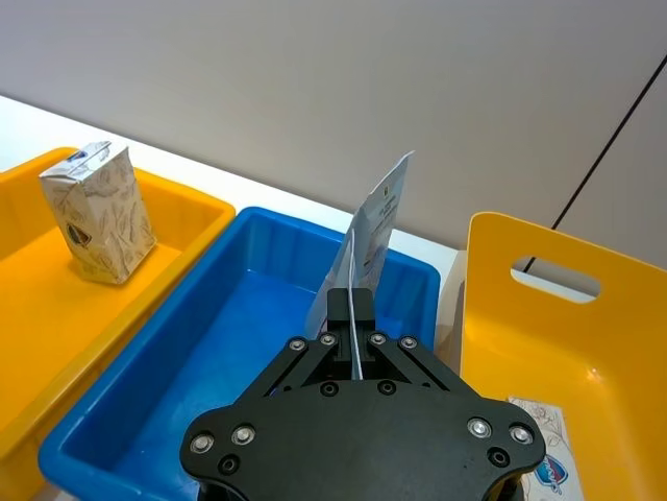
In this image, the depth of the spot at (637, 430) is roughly 33.6 cm.
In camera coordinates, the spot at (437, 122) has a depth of 44.2 cm.
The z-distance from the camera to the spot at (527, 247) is 35.6 cm.
